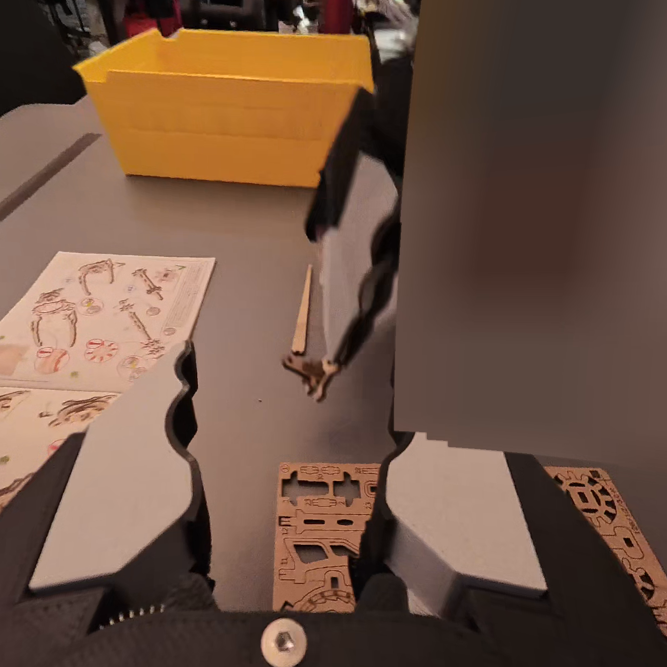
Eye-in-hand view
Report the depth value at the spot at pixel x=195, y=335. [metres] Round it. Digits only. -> 0.27
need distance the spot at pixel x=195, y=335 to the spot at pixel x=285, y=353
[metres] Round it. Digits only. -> 0.07
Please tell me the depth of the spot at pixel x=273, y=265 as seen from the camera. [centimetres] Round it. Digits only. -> 34
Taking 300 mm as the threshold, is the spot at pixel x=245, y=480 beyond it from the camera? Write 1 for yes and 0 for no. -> 0
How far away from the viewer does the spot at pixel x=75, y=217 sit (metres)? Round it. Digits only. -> 0.38
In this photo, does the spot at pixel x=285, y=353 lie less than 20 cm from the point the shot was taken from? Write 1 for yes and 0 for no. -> 0
